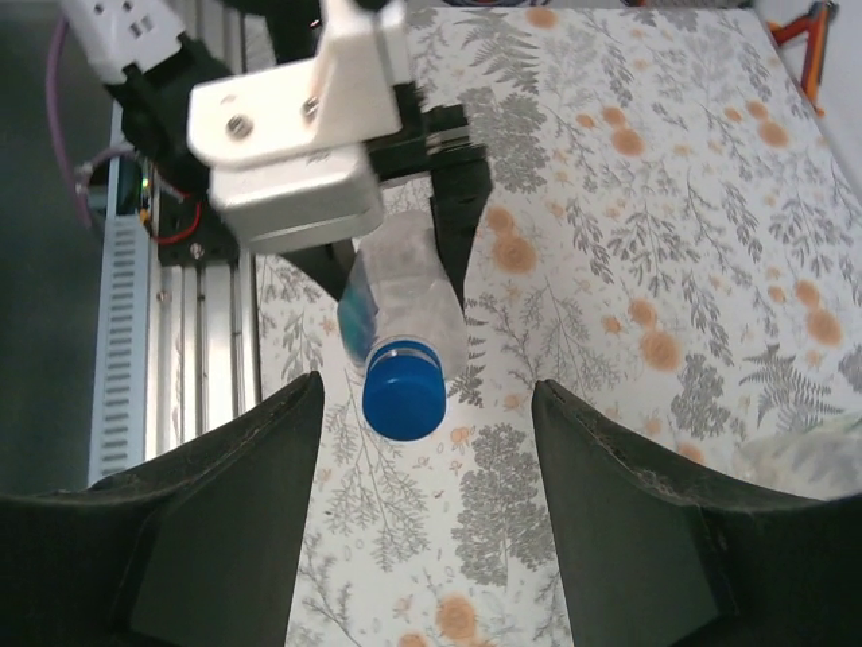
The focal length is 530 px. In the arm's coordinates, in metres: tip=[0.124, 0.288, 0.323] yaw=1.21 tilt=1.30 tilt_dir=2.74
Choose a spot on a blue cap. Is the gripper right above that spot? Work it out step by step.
Blue cap: pixel (406, 387)
Going straight down, the gripper lands at: (411, 426)
Gap right in the image ≈ -0.003 m
Gap up in the image ≈ 0.012 m
Image right, in the arm's axes = (cos(yaw), sin(yaw)) = (cos(1.21), sin(1.21)) = (0.353, 0.936)
Image up, in the arm's axes = (-sin(yaw), cos(yaw)) = (-0.936, 0.353)
Move = gap right · image right + gap up · image up = -0.003 · (0.353, 0.936) + 0.012 · (-0.936, 0.353) = (-0.012, 0.001) m
Goal = tip + move = (0.124, 0.288) + (-0.012, 0.001) = (0.112, 0.289) m
Distance to move = √((-0.012)² + 0.001²) = 0.012 m
Lined up (within 0.02 m)? 0.012 < 0.02, so yes
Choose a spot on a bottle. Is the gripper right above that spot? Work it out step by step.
Bottle: pixel (402, 326)
Going straight down, the gripper lands at: (411, 426)
Gap right in the image ≈ -0.004 m
Gap up in the image ≈ 0.041 m
Image right, in the arm's axes = (cos(yaw), sin(yaw)) = (cos(1.21), sin(1.21)) = (0.353, 0.936)
Image up, in the arm's axes = (-sin(yaw), cos(yaw)) = (-0.936, 0.353)
Move = gap right · image right + gap up · image up = -0.004 · (0.353, 0.936) + 0.041 · (-0.936, 0.353) = (-0.040, 0.011) m
Goal = tip + move = (0.124, 0.288) + (-0.040, 0.011) = (0.084, 0.299) m
Distance to move = √((-0.040)² + 0.011²) = 0.041 m
Lined up (within 0.02 m)? 0.041 ≥ 0.02, so no
